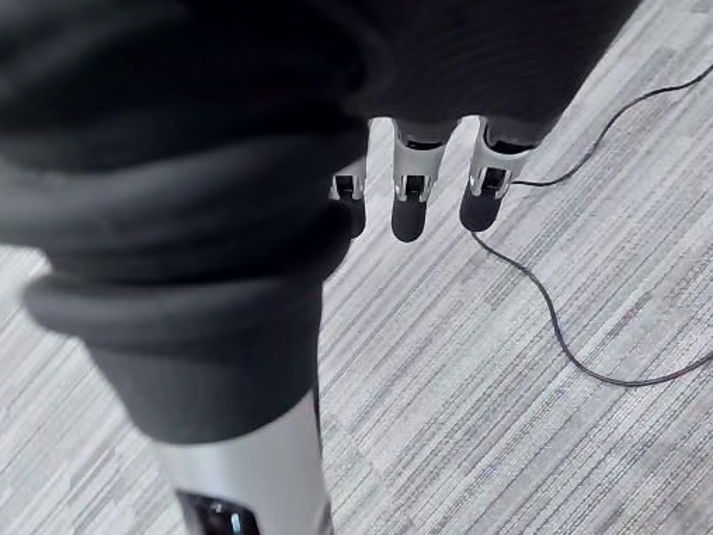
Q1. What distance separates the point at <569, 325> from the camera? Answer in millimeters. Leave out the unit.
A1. 651

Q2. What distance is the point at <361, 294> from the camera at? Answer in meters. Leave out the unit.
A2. 0.836

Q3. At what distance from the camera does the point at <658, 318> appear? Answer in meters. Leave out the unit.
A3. 0.604

